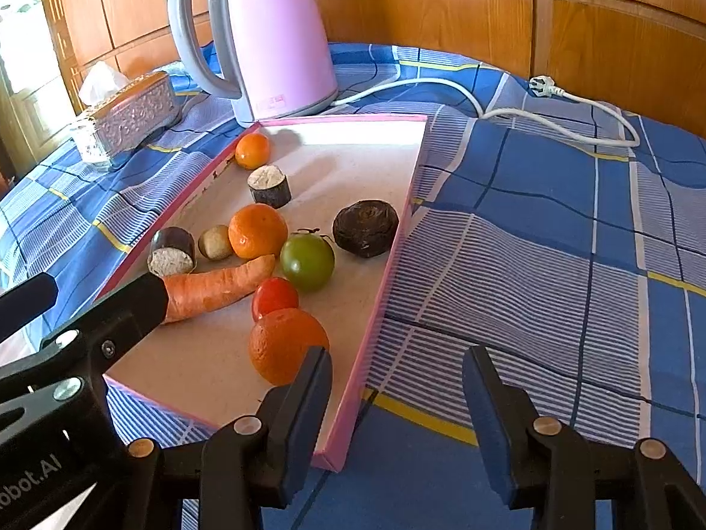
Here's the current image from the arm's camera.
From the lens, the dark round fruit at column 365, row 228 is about 22.7 centimetres away.
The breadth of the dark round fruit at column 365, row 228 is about 4.0 centimetres.
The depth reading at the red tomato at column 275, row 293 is 19.3 centimetres.
